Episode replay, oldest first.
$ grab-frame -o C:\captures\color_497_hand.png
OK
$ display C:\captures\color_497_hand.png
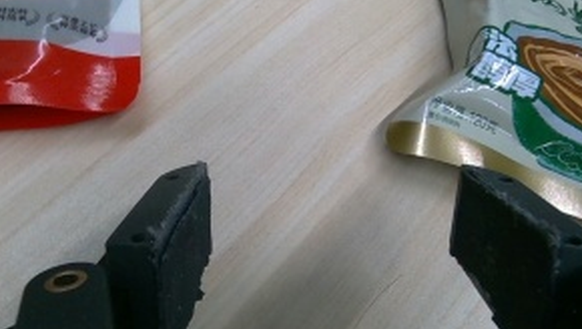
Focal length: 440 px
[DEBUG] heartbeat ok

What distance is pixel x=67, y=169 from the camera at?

Approx. 12.9 centimeters

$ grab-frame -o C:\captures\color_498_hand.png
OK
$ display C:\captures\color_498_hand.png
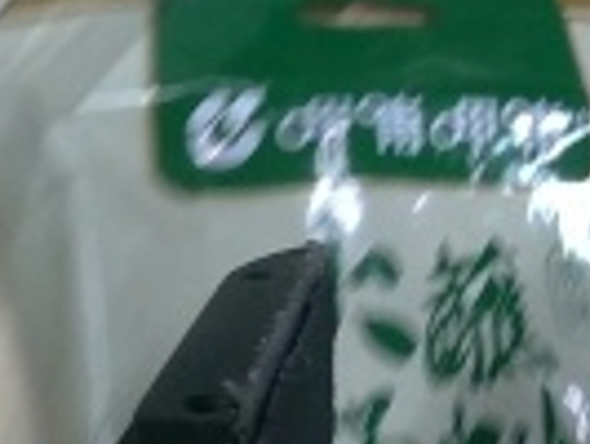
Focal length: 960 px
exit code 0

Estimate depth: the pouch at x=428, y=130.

Approx. 15.8 centimeters

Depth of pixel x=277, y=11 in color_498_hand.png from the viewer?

Approx. 17.2 centimeters

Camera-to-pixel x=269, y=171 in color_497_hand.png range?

Approx. 13.7 centimeters

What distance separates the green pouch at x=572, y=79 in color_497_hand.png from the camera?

Approx. 14.4 centimeters

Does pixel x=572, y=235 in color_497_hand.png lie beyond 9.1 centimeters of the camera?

Nope

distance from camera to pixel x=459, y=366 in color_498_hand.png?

Approx. 14.1 centimeters

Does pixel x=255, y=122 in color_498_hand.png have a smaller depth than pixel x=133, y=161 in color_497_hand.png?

Nope

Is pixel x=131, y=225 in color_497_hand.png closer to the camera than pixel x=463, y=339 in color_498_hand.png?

Yep

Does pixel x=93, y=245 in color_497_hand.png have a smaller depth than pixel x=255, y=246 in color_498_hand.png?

Yep

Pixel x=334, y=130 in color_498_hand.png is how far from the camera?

Approx. 15.7 centimeters

